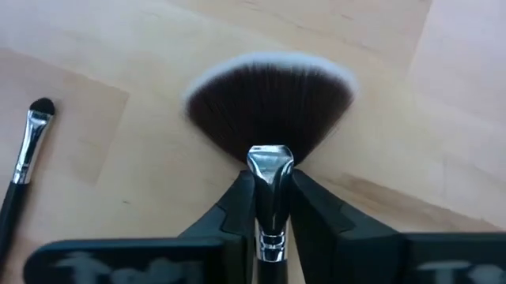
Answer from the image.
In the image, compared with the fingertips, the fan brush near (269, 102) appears higher.
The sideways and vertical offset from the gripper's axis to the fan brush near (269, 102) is 0.3 centimeters left and 3.3 centimeters up.
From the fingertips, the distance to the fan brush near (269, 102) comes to 3.4 centimeters.
